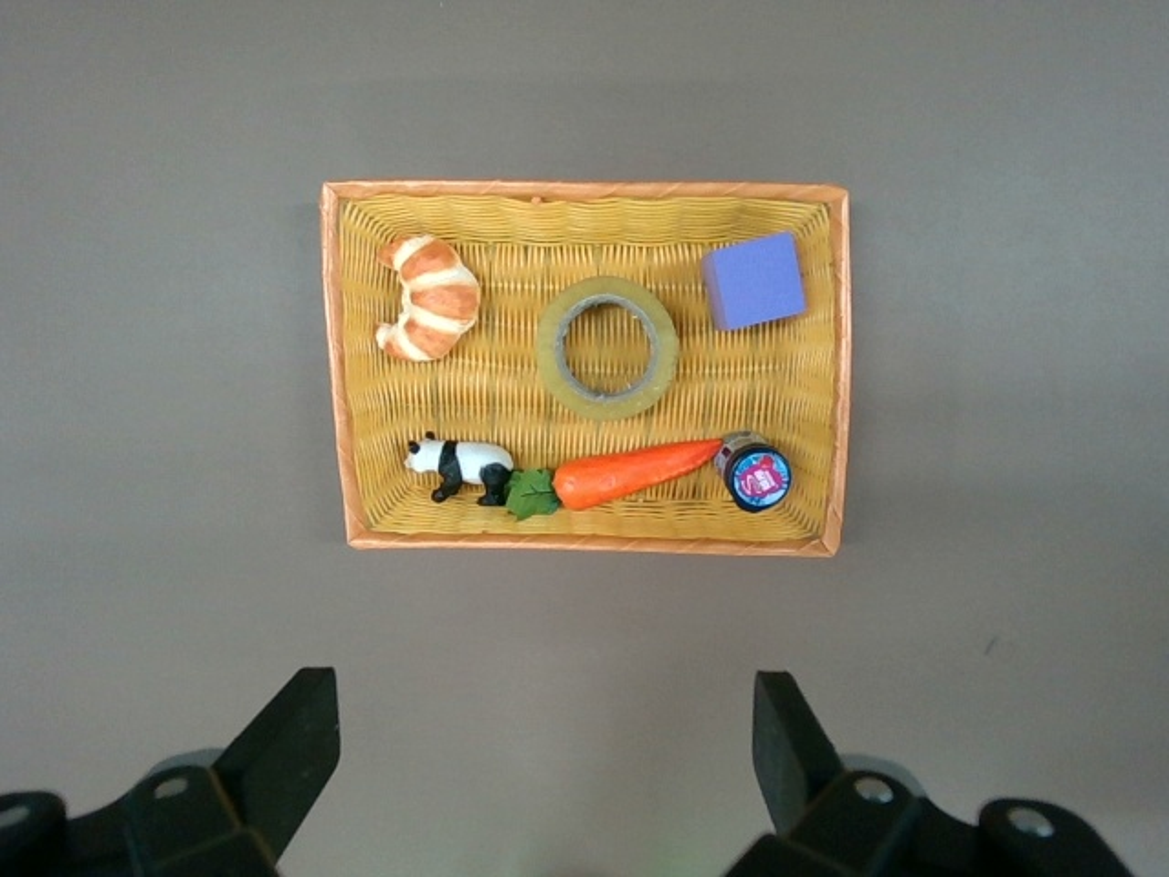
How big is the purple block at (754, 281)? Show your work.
Real size ≈ 6.8 cm
Opposite edges: (709, 292), (799, 271)
Apparent size = √((799 − 709)² + (292 − 271)²) = 92 px
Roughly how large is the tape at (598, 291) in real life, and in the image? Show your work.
Real size ≈ 10.9 cm
Opposite edges: (608, 278), (608, 419)
Apparent size = 419 − 278 = 141 px
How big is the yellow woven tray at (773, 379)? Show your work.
Real size ≈ 39.6 cm
Opposite edges: (332, 366), (849, 369)
Apparent size = √((849 − 332)² + (369 − 366)²) = 517 px
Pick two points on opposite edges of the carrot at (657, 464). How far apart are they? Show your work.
Real size ≈ 13.7 cm
Opposite edges: (556, 490), (716, 450)
Apparent size = √((716 − 556)² + (490 − 450)²) = 165 px
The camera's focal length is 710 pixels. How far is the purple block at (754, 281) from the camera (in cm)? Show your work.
Distance from the camera = focal length × real size / apparent size = 710 × 6.8 / 92 = 52.5 cm
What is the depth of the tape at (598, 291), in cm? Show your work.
Distance from the camera = focal length × real size / apparent size = 710 × 10.9 / 141 = 54.9 cm
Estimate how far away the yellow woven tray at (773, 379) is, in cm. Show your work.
Distance from the camera = focal length × real size / apparent size = 710 × 39.6 / 517 = 54.4 cm
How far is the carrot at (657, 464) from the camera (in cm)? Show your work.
Distance from the camera = focal length × real size / apparent size = 710 × 13.7 / 165 = 59.0 cm
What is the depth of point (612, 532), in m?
0.573
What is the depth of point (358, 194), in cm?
53.3
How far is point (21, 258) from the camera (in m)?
0.602
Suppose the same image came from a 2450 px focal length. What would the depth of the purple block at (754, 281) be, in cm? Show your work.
Distance from the camera = focal length × real size / apparent size = 2450 × 6.8 / 92 = 181.1 cm
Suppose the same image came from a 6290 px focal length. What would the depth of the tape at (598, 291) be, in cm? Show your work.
Distance from the camera = focal length × real size / apparent size = 6290 × 10.9 / 141 = 486.2 cm
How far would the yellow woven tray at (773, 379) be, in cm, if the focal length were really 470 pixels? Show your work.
Distance from the camera = focal length × real size / apparent size = 470 × 39.6 / 517 = 36.0 cm
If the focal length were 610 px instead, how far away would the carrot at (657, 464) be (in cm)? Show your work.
Distance from the camera = focal length × real size / apparent size = 610 × 13.7 / 165 = 50.6 cm
